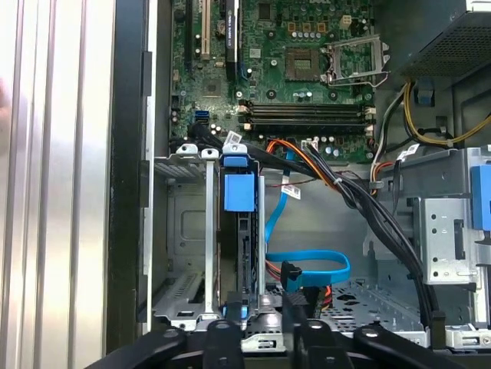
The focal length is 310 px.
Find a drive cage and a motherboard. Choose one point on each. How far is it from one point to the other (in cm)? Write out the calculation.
Drive cage: at (210, 238), depth ≈ 21.8 cm
Motherboard: at (307, 77), depth ≈ 36.6 cm
Gap across the image ≈ 19.8 cm
Depth gap = 36.6 - 21.8 = 14.8 cm
Straight-line distance = sqrt(gap across the image^2 + depth gap^2) = sqrt(19.8^2 + 14.8^2) = 24.7 cm
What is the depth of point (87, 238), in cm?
36.6
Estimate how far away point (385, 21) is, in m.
0.35
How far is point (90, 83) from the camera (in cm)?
38.0
